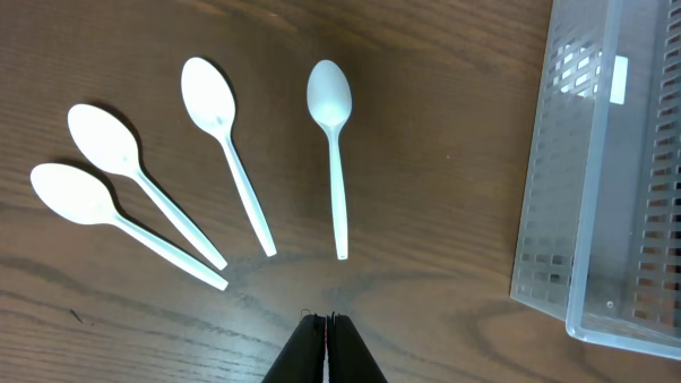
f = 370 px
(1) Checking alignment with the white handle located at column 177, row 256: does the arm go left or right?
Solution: left
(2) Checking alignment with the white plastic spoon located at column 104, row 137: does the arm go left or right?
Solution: left
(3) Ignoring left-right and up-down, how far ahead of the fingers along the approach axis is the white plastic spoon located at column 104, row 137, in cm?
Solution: 21.2
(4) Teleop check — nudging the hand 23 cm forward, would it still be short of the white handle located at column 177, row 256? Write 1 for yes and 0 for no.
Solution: 0
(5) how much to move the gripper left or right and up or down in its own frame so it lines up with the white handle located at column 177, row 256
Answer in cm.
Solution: left 11.5 and down 9.3
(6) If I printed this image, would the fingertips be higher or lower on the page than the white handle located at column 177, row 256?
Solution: lower
